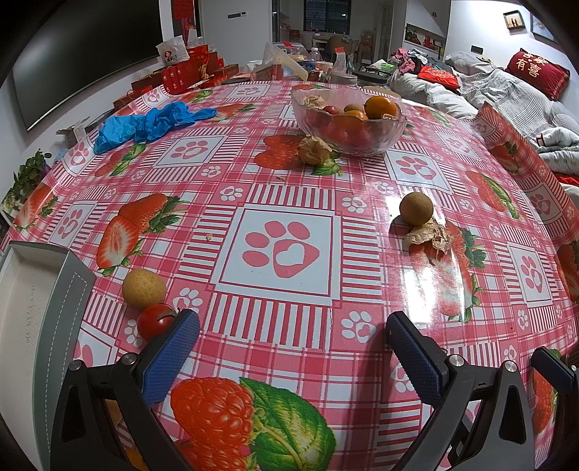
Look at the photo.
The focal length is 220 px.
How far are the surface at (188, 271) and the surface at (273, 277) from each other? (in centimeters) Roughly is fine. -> 5 cm
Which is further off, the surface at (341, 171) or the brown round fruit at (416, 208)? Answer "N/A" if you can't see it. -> The surface at (341, 171)
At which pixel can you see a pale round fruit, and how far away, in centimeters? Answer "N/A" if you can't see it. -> (144, 288), 10 cm
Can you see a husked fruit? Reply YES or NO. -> YES
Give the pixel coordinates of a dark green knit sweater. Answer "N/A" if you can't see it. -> N/A
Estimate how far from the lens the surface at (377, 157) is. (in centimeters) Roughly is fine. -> 21 cm
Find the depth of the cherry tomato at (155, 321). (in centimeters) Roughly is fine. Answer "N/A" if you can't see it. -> 9 cm
